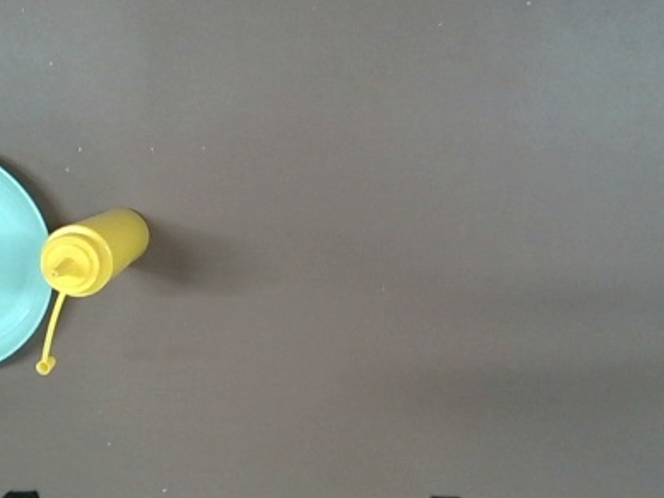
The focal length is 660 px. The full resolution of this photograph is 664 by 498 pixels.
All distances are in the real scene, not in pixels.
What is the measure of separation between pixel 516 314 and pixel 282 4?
33.1cm

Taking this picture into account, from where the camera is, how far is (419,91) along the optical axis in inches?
21.88

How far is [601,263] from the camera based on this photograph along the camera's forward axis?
0.591m

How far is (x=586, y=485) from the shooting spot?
24.59 inches

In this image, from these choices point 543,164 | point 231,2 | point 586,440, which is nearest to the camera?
point 231,2

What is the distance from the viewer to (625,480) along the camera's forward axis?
2.055 ft

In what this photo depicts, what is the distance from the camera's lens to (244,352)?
1.908 ft

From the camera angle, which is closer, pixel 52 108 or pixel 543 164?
pixel 52 108

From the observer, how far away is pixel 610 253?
59.0cm

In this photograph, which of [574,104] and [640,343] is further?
[640,343]

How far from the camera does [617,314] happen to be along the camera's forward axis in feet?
1.968

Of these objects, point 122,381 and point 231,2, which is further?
point 122,381

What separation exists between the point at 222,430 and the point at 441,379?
8.00 inches

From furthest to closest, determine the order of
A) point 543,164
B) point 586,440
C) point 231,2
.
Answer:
point 586,440
point 543,164
point 231,2

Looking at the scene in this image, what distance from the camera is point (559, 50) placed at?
22.00 inches

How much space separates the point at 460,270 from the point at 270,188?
17.9 centimetres

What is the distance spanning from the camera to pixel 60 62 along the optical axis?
0.531 meters

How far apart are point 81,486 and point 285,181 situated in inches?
13.48

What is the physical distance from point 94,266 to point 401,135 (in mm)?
277

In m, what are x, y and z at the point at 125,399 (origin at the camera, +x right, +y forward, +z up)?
(-0.187, 0.583, -0.137)

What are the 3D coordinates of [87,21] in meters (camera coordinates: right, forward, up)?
(-0.198, 0.527, 0.185)

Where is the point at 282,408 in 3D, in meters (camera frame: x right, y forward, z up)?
(-0.045, 0.593, -0.145)

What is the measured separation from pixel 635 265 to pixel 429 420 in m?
0.226
